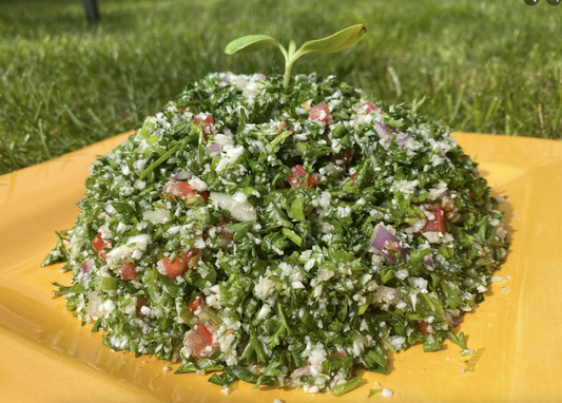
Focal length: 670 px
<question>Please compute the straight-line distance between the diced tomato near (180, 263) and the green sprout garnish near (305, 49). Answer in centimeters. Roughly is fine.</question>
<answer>10 cm</answer>
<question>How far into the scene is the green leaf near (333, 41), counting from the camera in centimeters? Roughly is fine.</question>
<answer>26 cm</answer>
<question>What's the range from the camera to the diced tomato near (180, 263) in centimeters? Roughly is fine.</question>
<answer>24 cm</answer>
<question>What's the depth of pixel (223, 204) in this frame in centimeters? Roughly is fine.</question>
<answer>25 cm</answer>
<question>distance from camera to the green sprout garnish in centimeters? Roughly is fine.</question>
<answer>27 cm</answer>
